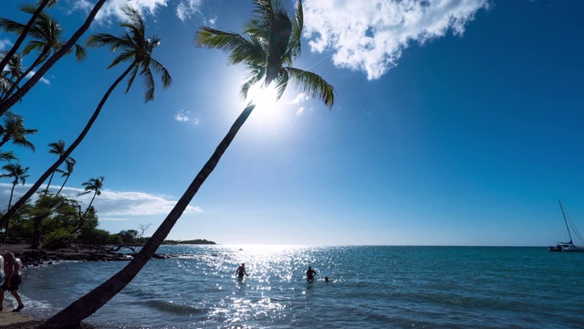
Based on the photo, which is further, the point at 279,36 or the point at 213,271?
the point at 213,271

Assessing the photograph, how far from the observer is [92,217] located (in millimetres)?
56219

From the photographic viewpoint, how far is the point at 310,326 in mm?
12789

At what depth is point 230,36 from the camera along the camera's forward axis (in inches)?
413

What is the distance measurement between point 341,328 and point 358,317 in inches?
101

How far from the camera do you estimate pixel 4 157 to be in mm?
23359

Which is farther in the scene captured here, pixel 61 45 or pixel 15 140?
pixel 15 140

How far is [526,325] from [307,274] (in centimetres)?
1817

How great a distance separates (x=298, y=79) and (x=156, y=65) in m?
8.49

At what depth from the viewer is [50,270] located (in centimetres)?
2867

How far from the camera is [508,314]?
16125mm

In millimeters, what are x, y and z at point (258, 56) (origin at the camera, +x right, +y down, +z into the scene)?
(-1196, -3884, 10852)

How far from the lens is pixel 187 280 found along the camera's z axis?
1178 inches

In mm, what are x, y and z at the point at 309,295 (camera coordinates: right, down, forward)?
(1252, 9211, 21250)

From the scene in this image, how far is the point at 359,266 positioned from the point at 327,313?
134 ft

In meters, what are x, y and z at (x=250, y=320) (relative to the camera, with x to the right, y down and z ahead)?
(-1.87, 7.00, 13.60)

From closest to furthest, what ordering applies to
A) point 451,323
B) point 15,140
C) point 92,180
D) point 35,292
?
point 451,323, point 35,292, point 15,140, point 92,180

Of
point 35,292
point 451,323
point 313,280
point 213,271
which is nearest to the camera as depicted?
point 451,323

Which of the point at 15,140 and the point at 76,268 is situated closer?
the point at 15,140

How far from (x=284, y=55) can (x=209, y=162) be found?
15.6 ft

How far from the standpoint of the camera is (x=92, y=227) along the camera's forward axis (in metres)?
71.9

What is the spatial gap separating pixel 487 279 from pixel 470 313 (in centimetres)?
2090

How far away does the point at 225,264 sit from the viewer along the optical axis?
59.5 metres
